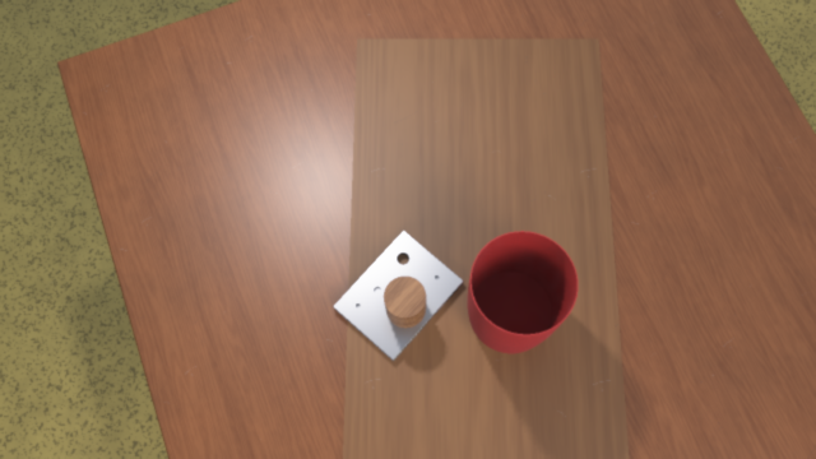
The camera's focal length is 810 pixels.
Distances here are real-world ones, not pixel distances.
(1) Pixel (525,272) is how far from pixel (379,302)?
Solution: 6.2in
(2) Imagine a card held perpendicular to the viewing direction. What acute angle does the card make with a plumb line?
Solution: 72°
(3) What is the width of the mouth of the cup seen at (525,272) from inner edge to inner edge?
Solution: 3.7in
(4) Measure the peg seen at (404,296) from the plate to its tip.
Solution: 2.0in
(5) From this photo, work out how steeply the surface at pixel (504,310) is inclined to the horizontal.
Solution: 0°
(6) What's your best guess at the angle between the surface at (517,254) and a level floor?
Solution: 88°
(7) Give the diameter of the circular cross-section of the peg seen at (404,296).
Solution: 1.7in
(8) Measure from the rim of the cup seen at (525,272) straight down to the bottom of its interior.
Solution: 4.8in
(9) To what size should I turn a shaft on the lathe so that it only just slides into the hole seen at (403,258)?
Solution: 0.6in
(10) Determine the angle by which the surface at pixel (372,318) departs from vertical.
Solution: 90°
